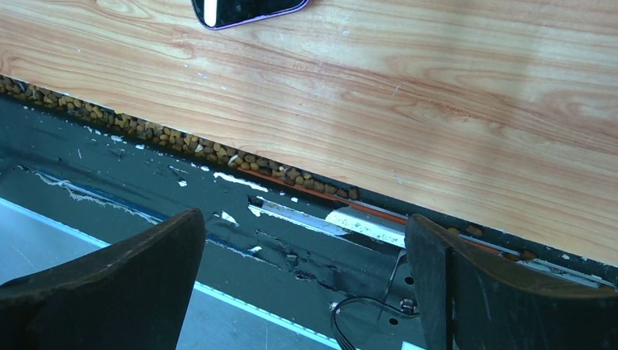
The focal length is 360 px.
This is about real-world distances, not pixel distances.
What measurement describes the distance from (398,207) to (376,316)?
0.293 ft

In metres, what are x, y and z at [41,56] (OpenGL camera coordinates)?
(-0.200, 0.089, -0.268)

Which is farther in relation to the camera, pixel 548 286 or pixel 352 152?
pixel 352 152

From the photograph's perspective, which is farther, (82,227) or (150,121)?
(82,227)

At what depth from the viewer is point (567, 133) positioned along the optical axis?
0.532 ft

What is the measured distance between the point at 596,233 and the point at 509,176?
53mm

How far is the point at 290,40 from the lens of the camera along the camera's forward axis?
19.3cm

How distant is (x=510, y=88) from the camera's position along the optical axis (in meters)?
0.16

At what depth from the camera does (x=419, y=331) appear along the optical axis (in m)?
0.24

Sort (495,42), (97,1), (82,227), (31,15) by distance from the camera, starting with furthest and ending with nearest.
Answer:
(82,227) → (31,15) → (97,1) → (495,42)

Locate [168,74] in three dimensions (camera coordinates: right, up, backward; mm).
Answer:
(-92, 66, -232)

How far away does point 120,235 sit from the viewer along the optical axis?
32.7cm

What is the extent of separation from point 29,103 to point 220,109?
0.20 meters

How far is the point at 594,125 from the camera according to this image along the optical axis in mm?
157

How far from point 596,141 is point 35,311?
20.9 cm

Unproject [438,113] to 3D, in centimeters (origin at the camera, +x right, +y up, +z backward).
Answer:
(6.7, 3.1, -18.0)

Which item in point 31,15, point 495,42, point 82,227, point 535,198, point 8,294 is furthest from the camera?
point 82,227

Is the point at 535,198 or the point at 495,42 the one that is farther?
the point at 535,198

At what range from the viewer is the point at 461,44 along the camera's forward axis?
0.535ft

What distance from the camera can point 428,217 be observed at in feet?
0.70

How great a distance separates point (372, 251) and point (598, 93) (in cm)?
14.7

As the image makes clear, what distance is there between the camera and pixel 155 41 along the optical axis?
22.5 centimetres

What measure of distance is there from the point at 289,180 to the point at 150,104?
0.11 m
